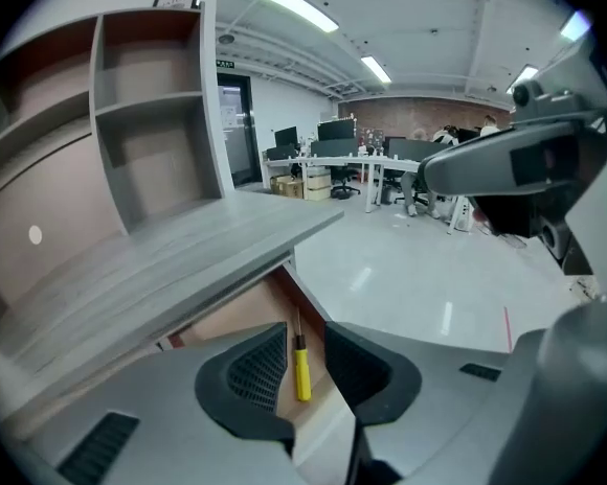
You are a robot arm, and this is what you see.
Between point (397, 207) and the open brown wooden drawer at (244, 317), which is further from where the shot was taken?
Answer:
Point (397, 207) is the more distant one.
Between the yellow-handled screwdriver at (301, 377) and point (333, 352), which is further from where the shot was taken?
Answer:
The yellow-handled screwdriver at (301, 377) is the more distant one.
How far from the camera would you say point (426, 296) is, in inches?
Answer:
That's 35 in.
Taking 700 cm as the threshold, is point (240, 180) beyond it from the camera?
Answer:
No.
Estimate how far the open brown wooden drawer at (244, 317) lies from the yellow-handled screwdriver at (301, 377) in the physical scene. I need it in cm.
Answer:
Looks like 14 cm.
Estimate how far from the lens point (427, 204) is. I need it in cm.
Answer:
That's 226 cm.
